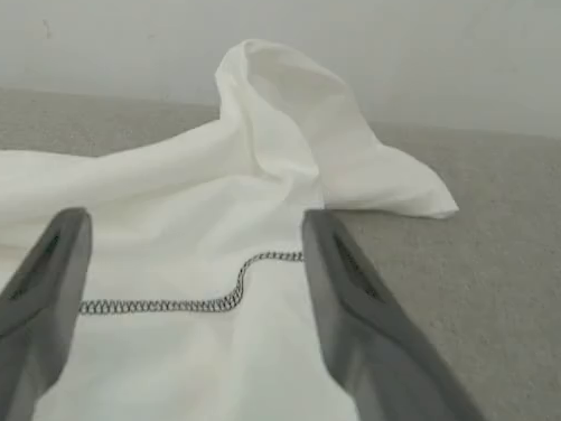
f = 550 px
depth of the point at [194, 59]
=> roughly 51.5 centimetres
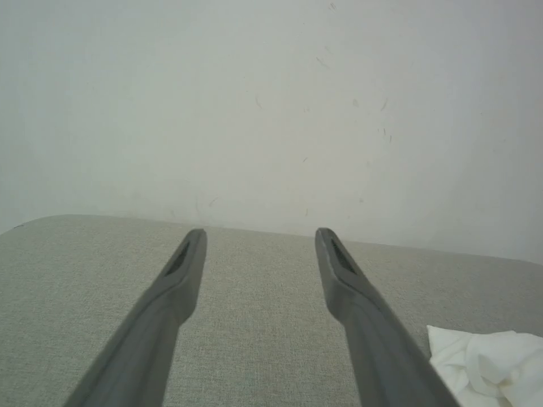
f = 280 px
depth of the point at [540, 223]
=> roughly 70.7 centimetres
